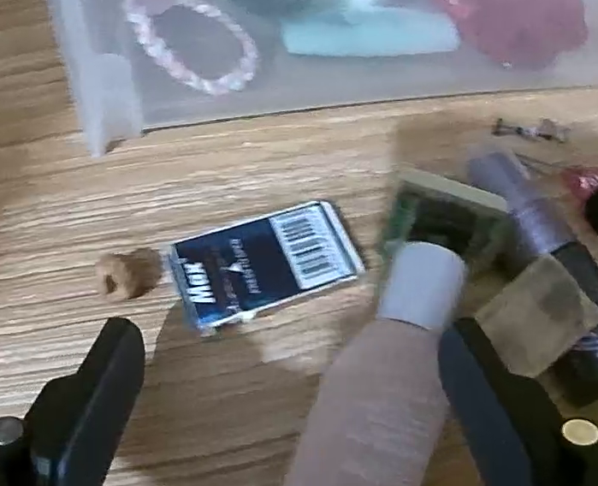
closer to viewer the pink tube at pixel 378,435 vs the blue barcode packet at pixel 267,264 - The pink tube
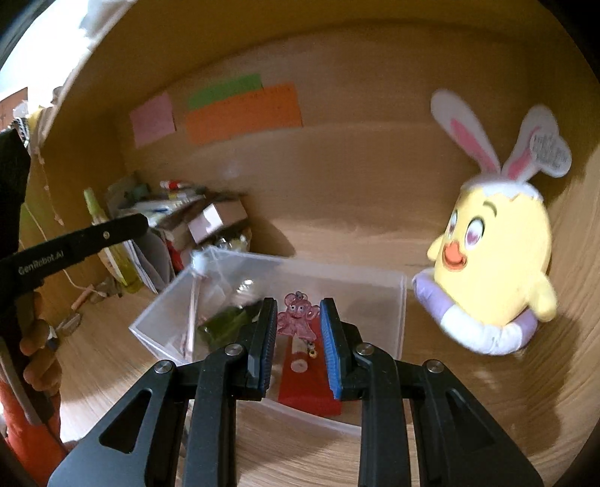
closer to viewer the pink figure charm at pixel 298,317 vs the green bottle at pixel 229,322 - The pink figure charm
